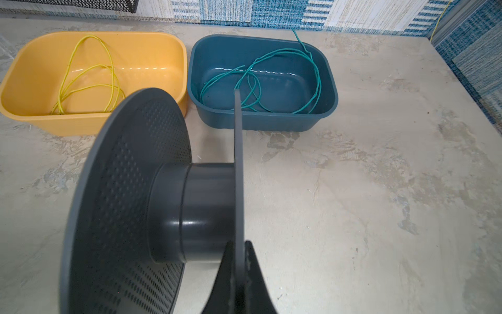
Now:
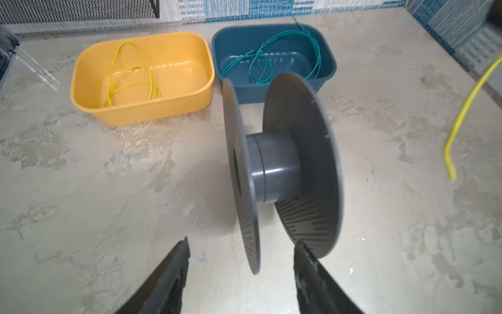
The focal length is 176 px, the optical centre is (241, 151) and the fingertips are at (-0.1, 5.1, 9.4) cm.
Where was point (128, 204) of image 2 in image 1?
[49, 241]
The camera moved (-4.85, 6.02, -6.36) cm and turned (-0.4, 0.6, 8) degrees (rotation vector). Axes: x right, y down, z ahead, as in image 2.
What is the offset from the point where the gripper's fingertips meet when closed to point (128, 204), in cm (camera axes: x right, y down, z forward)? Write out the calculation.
Same point in image 1: (49, 241)
Lens distortion: small
With the camera's turn undone = (49, 241) rotated by (0.4, -0.6, -8) degrees = (60, 267)
Parallax in x = 60 − 128 = -68 px
Pixels from centre = 60 − 241 = -181 px
Depth = (focal length × move right − pixels from centre × move ahead) / parallax = (176 × (-4.85) − (-181) × (-6.36)) / (-68) = (-853.6 − 1151.16) / (-68) = -2004.76 / (-68) = 29.5 cm
Right of the camera ≈ -18.9 cm
Down from the camera ≈ 8.3 cm
Offset = (right, down, depth) − fingertips = (-18.9, 8.3, 29.5) − (-0.1, 5.1, 9.4) = (-18.8, 3.2, 20.1) cm
Between the fingers? no
